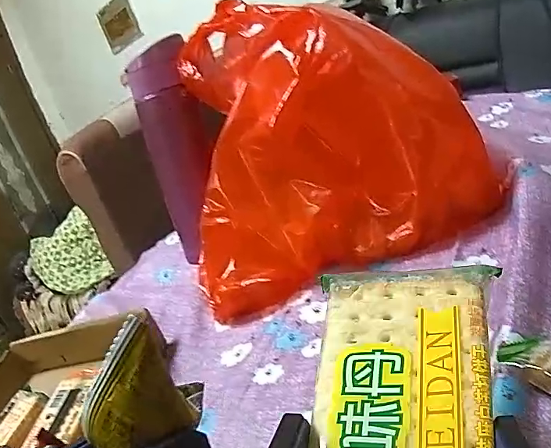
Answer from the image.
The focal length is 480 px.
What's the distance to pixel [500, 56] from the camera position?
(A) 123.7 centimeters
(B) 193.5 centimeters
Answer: (A) 123.7 centimeters
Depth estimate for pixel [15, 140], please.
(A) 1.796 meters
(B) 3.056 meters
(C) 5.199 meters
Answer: (B) 3.056 meters
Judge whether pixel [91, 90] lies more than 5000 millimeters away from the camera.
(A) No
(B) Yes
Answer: (A) No
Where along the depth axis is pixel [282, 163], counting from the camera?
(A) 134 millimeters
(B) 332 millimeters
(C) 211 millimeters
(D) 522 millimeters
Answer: (B) 332 millimeters
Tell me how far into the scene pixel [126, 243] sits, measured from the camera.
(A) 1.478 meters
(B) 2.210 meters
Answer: (A) 1.478 meters
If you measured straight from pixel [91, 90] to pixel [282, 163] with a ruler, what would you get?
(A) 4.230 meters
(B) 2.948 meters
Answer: (B) 2.948 meters
